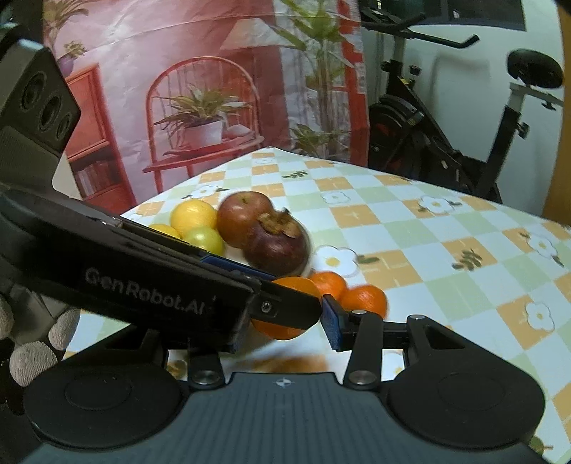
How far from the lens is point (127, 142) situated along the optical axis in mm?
756

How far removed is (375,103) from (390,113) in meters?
0.119

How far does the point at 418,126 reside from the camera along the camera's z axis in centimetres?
95.5

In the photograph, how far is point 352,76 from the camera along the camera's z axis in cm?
95.8

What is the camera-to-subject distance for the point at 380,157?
3.943 ft

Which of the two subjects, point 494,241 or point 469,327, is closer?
point 469,327

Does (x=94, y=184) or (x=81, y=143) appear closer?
(x=81, y=143)

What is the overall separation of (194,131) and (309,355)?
2.854 feet

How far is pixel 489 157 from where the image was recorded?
27.32 inches

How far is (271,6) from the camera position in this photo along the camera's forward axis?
2.296ft

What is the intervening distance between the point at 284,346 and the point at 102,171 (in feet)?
2.969

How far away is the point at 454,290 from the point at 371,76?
1433mm

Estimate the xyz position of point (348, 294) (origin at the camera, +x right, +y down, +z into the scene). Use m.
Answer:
(0.049, 0.045, 0.196)

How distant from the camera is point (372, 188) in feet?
1.332

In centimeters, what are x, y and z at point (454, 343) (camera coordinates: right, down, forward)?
(5.1, 3.3, 6.4)

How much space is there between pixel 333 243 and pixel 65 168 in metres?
0.944

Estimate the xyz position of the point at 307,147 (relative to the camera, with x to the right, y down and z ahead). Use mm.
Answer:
(95, -365, 1053)

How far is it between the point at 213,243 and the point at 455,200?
35.5 cm

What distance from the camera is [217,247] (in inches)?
9.97

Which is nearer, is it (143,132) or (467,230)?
(467,230)

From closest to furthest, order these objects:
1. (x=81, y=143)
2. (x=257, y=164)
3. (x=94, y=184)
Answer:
(x=257, y=164) < (x=81, y=143) < (x=94, y=184)

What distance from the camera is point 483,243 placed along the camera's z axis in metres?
0.259

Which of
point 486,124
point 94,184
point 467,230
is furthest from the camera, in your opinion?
point 486,124
